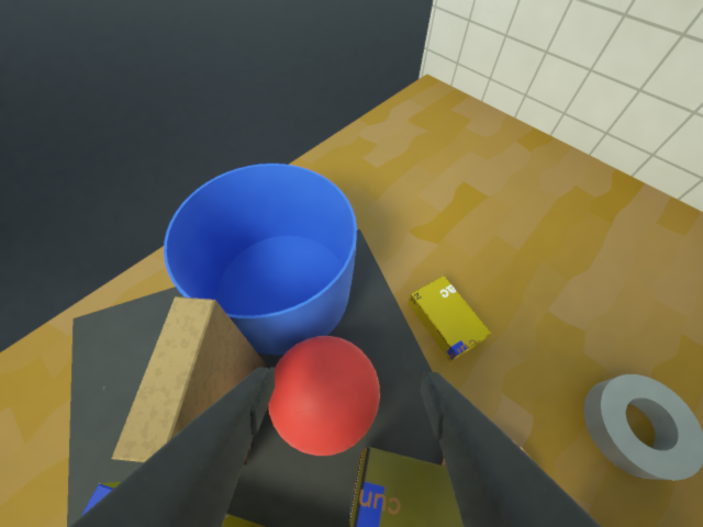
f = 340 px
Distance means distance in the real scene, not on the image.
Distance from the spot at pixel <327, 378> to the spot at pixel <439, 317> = 11.2 cm
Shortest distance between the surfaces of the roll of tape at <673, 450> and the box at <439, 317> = 8.0 cm
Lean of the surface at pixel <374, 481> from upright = 90°
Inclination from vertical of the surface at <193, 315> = 90°
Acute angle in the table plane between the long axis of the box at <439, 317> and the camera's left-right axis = 60°
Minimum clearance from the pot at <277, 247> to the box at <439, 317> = 4.9 cm
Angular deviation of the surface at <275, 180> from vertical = 2°
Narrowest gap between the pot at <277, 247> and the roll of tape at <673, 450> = 18.8 cm
